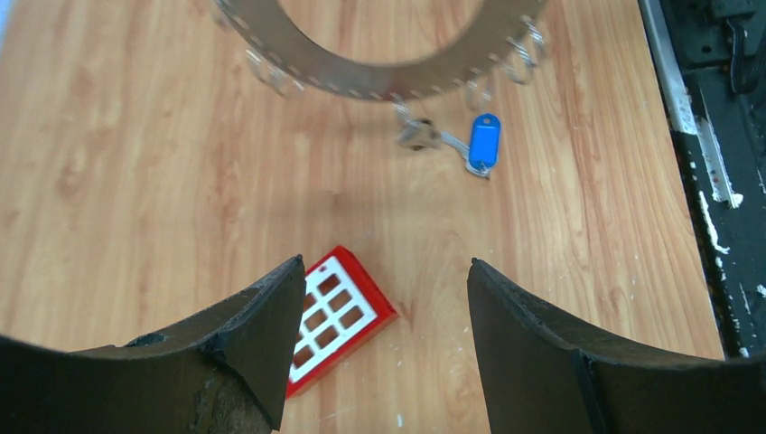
Shifting my gaze from the blue key located at column 485, row 133 to the block located at column 350, row 311 in this shot, do my eyes move right or left?
left
If the image were flipped horizontally, which would be further left, the block located at column 350, row 311 or the blue key located at column 485, row 133?
the blue key
